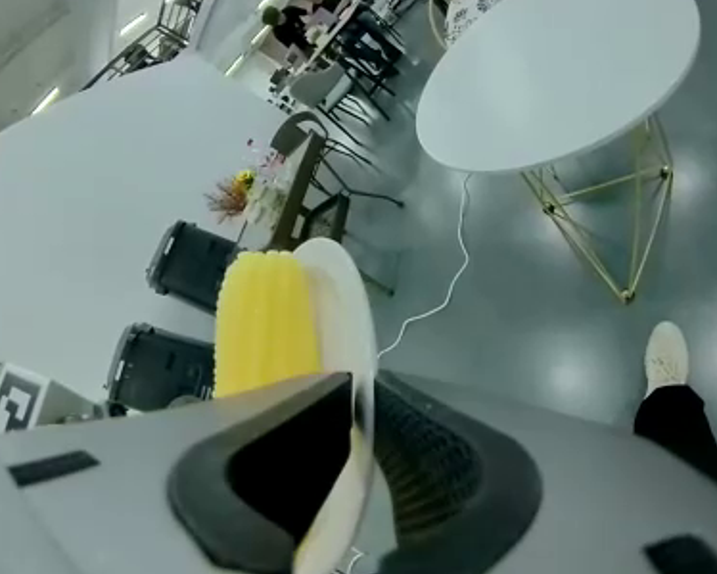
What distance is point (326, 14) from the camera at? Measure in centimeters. About 206.0cm.
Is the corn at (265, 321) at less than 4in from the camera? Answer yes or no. no
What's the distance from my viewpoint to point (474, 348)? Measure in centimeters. About 95.5cm from the camera.
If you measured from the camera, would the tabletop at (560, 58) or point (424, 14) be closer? Going with the tabletop at (560, 58).
